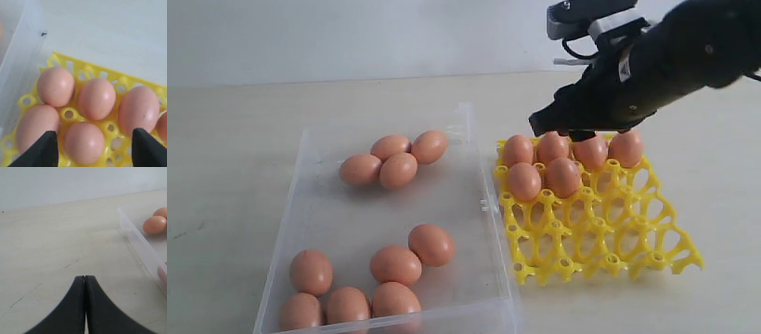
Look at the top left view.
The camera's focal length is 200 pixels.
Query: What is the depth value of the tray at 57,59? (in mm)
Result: 264 mm.
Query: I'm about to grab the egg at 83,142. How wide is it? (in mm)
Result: 41 mm.
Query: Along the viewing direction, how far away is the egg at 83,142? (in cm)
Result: 19.0 cm.
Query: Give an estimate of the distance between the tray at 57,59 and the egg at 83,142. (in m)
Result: 0.120 m.
